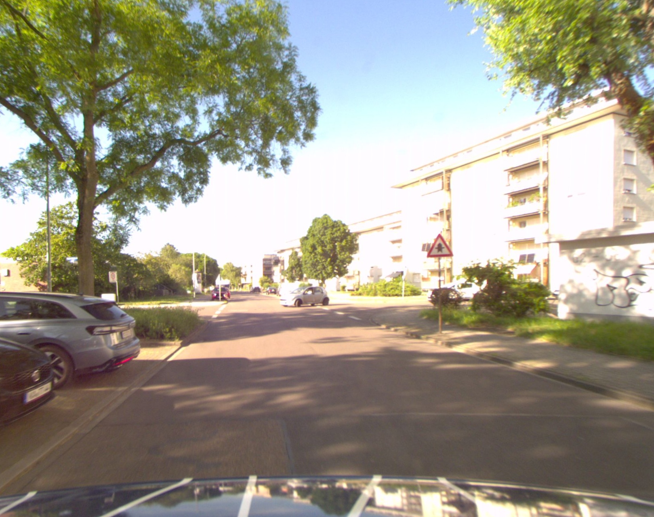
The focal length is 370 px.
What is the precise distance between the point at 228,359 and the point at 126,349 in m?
2.81

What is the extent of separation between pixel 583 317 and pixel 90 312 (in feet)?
44.3

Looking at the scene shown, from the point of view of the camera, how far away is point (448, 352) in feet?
32.1

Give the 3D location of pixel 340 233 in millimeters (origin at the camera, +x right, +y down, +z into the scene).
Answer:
(1244, -3348, 52381)

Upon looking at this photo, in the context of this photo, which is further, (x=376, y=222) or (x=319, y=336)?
(x=376, y=222)

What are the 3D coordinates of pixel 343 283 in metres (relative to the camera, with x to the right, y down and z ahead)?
(2.44, 5.09, 73.61)

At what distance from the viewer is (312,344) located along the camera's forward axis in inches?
406

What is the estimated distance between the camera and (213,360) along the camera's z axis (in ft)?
26.8

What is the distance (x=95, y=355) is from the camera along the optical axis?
4.99 metres

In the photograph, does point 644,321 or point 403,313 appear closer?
point 644,321

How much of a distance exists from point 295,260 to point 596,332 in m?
65.9

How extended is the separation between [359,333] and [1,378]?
10965 millimetres

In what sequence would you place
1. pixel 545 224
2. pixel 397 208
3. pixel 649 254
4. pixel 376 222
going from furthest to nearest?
pixel 376 222, pixel 397 208, pixel 545 224, pixel 649 254

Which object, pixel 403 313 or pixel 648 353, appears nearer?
pixel 648 353

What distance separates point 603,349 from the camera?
8607 mm

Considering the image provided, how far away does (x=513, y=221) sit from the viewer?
164ft

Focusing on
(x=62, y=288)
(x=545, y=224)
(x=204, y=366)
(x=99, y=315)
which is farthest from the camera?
(x=545, y=224)

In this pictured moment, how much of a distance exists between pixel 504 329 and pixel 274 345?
754cm

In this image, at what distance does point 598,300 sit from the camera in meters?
12.4

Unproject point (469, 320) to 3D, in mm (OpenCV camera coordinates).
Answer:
(4733, 2219, 13957)

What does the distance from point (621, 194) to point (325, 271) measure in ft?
101

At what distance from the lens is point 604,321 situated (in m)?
12.2

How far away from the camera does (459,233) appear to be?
184 feet
